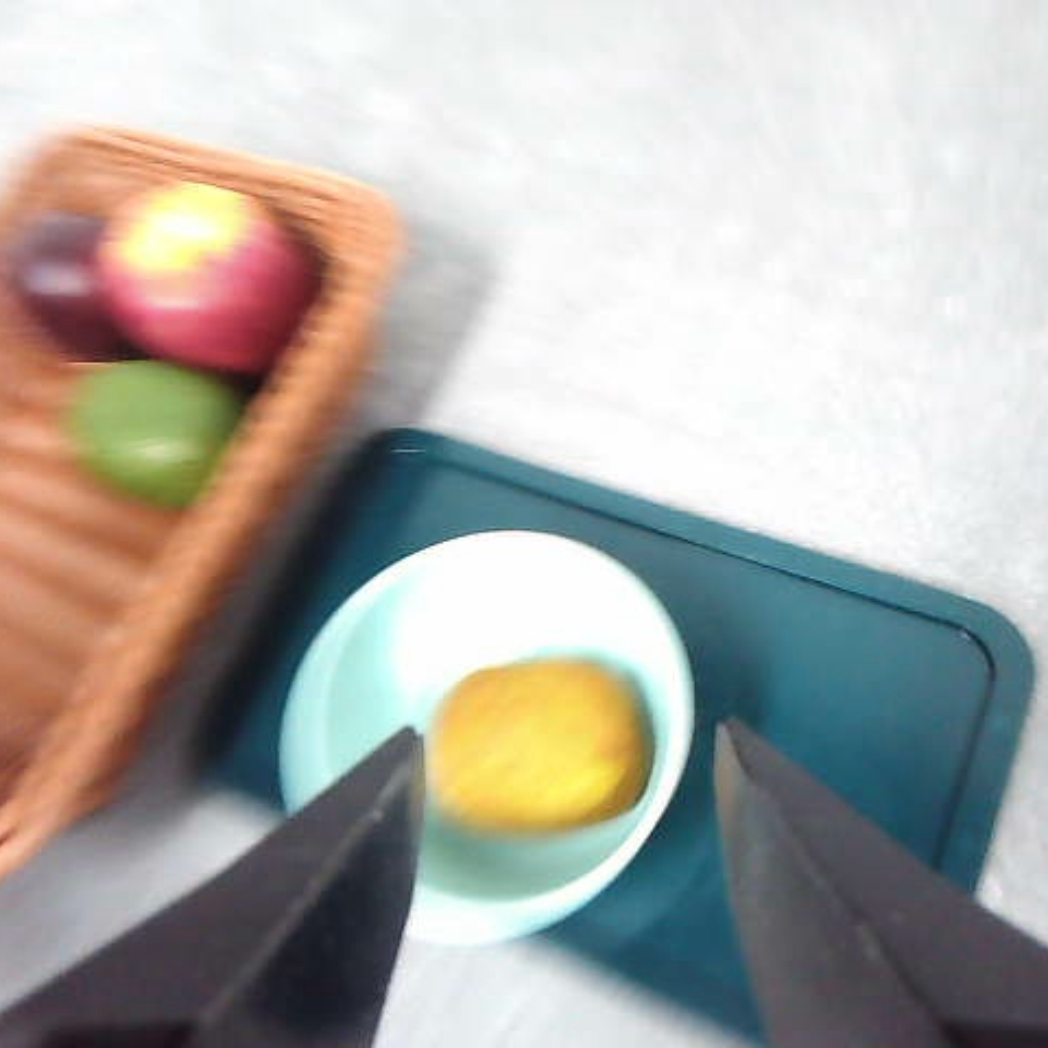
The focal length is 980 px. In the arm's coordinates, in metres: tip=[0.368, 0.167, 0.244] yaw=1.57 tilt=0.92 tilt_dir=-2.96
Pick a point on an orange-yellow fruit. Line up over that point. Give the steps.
Orange-yellow fruit: pixel (538, 745)
Spot straight below the gripper: (728, 959)
Gap right in the picture ≈ -0.048 m
Gap up in the picture ≈ 0.055 m
Picture right, in the arm's axes = (cos(yaw), sin(yaw)) = (cos(1.57), sin(1.57)) = (0.001, 1.000)
Picture up, in the arm's axes = (-sin(yaw), cos(yaw)) = (-1.000, 0.001)
Move = gap right × picture right + gap up × picture up = -0.048 × (0.001, 1.000) + 0.055 × (-1.000, 0.001) = (-0.055, -0.048) m
Target = tip + move = (0.368, 0.167) + (-0.055, -0.048) = (0.313, 0.119) m
Length of the move = √((-0.055)² + (-0.048)²) = 0.073 m
Lined up before the move (within 0.02 m)? 0.073 ≥ 0.02, so no
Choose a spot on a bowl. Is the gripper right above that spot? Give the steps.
Bowl: pixel (376, 699)
Spot straight below the gripper: (728, 959)
Gap right in the picture ≈ -0.106 m
Gap up in the picture ≈ 0.077 m
Picture right, in the arm's axes = (cos(yaw), sin(yaw)) = (cos(1.57), sin(1.57)) = (0.001, 1.000)
Picture up, in the arm's axes = (-sin(yaw), cos(yaw)) = (-1.000, 0.001)
Move = gap right × picture right + gap up × picture up = -0.106 × (0.001, 1.000) + 0.077 × (-1.000, 0.001) = (-0.077, -0.106) m
Target = tip + move = (0.368, 0.167) + (-0.077, -0.106) = (0.291, 0.061) m
Length of the move = √((-0.077)² + (-0.106)²) = 0.131 m
Lined up (within 0.02 m)? 0.131 ≥ 0.02, so no
